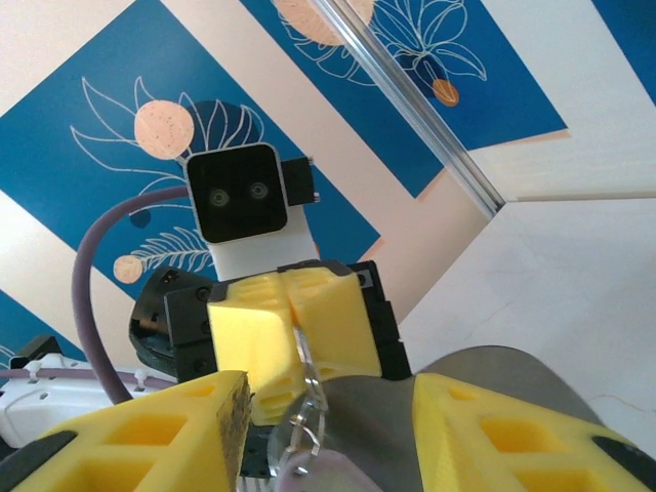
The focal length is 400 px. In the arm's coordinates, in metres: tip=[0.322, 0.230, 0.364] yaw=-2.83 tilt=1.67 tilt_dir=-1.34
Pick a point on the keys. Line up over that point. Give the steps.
Keys: pixel (297, 436)
Spot straight below the gripper: below the image
Offset right in the image: about -0.015 m
Offset up in the image: about 0.000 m
Image right, in the arm's axes = (cos(yaw), sin(yaw)) = (cos(-2.83), sin(-2.83)) = (-0.952, -0.307)
Image up, in the arm's axes = (-sin(yaw), cos(yaw)) = (0.307, -0.952)
Move = offset right * image right + offset up * image up = -0.015 * (-0.952, -0.307) + 0.000 * (0.307, -0.952) = (0.014, 0.005) m
New position = tip + move = (0.322, 0.230) + (0.014, 0.005) = (0.336, 0.235) m
Length of the move = sqrt(0.014^2 + 0.005^2) = 0.015 m
Lined up before moving (within 0.02 m)? 0.015 < 0.02, so yes
